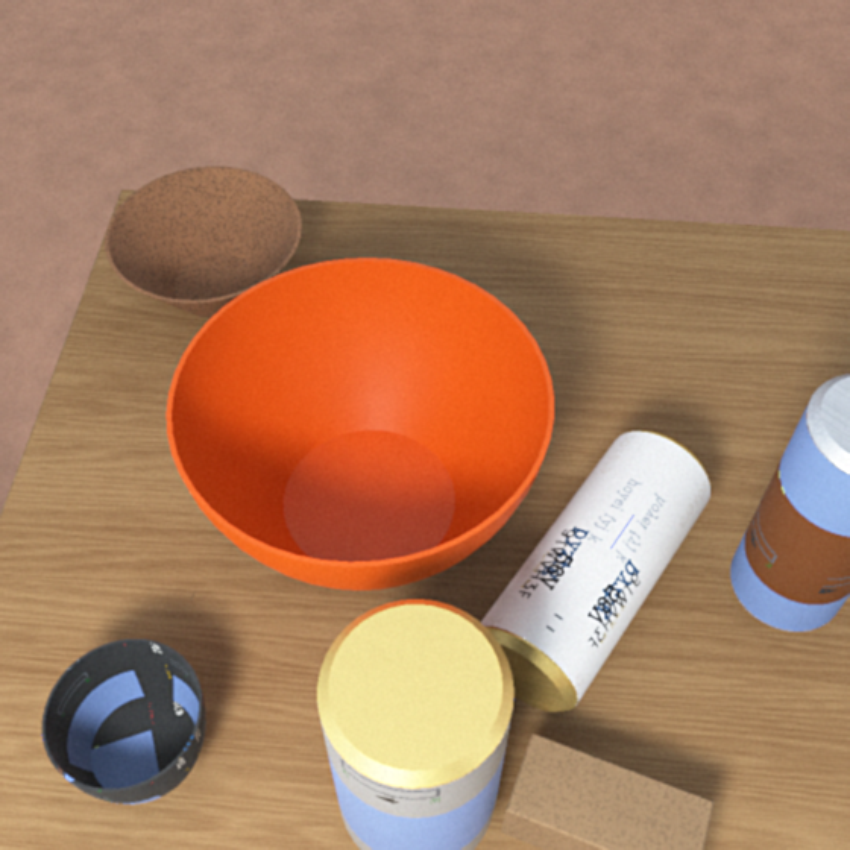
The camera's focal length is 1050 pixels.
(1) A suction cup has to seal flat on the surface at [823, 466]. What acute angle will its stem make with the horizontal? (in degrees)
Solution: 1
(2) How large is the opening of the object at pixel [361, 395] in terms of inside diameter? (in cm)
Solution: 16.5
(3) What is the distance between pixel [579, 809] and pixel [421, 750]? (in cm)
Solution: 10.9
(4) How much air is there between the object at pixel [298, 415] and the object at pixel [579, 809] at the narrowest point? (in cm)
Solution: 7.6
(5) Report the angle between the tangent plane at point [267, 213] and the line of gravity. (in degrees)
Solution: 34
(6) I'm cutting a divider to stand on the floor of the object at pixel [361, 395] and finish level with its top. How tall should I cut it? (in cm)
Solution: 8.6
